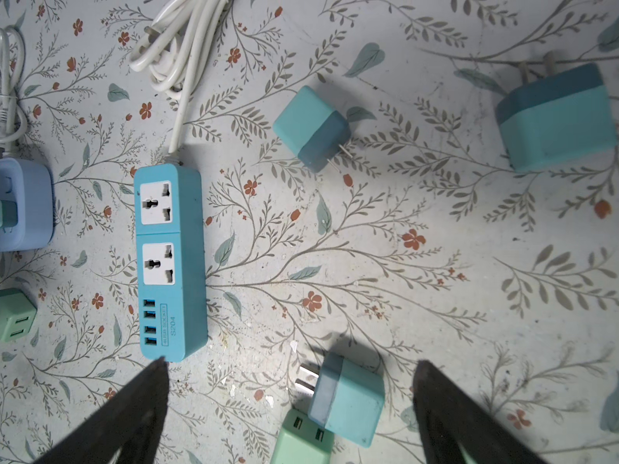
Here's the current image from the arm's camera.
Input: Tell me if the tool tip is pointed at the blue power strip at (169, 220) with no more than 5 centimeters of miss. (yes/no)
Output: No
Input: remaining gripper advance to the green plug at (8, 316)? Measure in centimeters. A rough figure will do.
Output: Close to 16 centimeters.
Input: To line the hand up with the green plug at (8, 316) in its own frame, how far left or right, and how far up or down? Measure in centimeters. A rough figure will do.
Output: The gripper should go 32 centimeters to the left and 13 centimeters down.
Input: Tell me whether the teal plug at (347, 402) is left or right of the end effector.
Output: Going by the photo, right.
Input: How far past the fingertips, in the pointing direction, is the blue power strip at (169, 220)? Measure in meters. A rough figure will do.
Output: Approx. 0.14 meters.
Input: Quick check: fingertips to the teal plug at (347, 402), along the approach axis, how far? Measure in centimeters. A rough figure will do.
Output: Roughly 5 centimeters.
